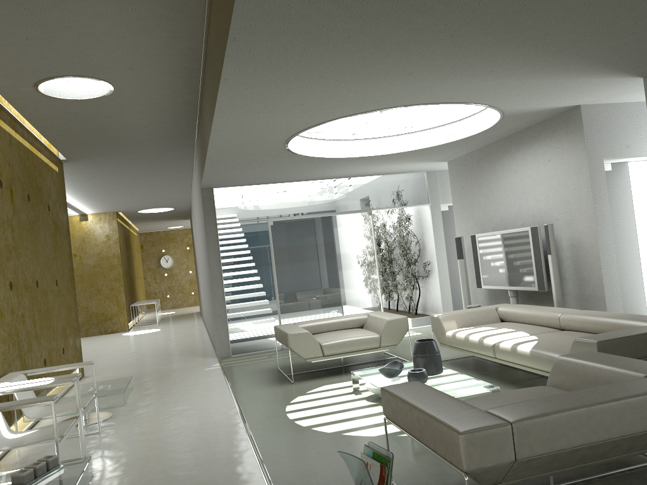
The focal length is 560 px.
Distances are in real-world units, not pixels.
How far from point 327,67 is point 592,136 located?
11.6 ft

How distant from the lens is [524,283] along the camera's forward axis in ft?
22.8

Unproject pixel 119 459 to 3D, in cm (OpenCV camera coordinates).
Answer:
(-158, 168, 435)

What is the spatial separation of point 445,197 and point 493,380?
499 centimetres

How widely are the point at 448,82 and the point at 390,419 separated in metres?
2.81

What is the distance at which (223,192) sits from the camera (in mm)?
9003

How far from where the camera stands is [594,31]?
382 centimetres

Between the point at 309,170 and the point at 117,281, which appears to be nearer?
the point at 309,170

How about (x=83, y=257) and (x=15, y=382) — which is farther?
(x=83, y=257)

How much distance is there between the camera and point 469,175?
8426 millimetres

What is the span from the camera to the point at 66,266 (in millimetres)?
8132

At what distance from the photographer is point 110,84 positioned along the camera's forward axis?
5.47 m

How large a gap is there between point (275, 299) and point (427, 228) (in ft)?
9.99

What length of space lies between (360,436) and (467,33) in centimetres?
296

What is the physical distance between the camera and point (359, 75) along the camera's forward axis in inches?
165

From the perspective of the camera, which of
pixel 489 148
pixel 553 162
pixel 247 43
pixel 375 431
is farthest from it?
pixel 489 148

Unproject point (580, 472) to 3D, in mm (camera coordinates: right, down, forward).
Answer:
(1459, 1304, 3182)

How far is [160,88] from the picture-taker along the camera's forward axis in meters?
5.75

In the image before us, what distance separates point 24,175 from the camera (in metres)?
6.36

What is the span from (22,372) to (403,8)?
4406 millimetres

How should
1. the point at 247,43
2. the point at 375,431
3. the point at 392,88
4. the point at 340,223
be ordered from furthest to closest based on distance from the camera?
the point at 340,223, the point at 392,88, the point at 375,431, the point at 247,43

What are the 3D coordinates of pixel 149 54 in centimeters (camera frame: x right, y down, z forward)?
(-151, -163, 486)

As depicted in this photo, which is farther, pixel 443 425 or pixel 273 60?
pixel 273 60
